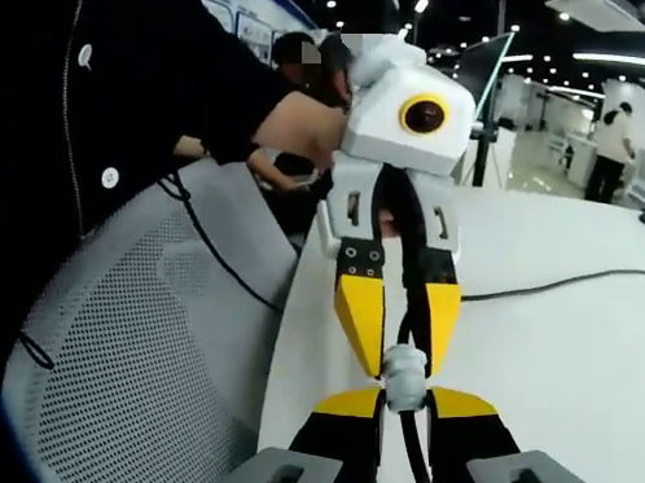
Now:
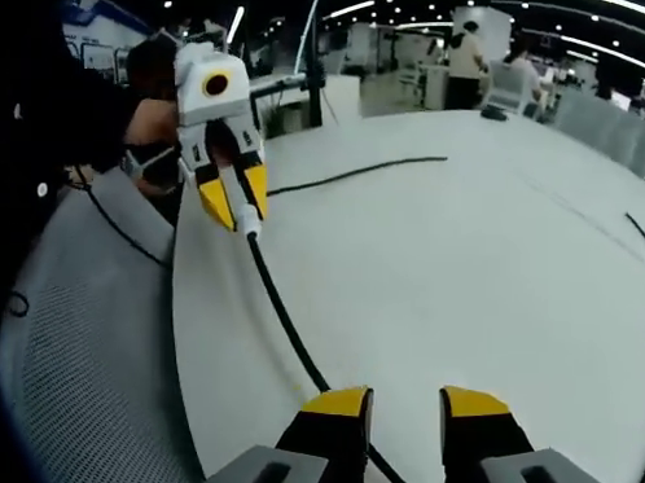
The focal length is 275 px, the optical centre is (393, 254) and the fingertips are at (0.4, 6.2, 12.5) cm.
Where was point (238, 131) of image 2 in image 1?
[428, 203]
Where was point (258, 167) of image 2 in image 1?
[449, 286]
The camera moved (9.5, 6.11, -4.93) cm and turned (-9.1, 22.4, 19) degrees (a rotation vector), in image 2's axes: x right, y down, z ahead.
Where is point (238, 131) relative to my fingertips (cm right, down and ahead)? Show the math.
In image 1: (428, 203)
Lens distortion: too large to triangulate
Estimated depth: about 21.9 cm
Right of the camera: about -15.3 cm
Down from the camera: about -12.2 cm
Offset = (right, down, depth) - fingertips = (-15.3, -12.2, 21.9) - (0.4, 6.2, 12.5) = (-15.7, -18.4, 9.4) cm
Would closing now pinch that exact spot? no
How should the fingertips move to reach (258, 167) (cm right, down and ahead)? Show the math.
In image 1: (449, 286)
Lens distortion: too large to triangulate
Estimated depth: about 21.9 cm
Right of the camera: about -12.3 cm
Down from the camera: about -7.9 cm
Offset = (right, down, depth) - fingertips = (-12.3, -7.9, 21.9) - (0.4, 6.2, 12.5) = (-12.7, -14.1, 9.4) cm
Would closing now pinch that exact spot? no
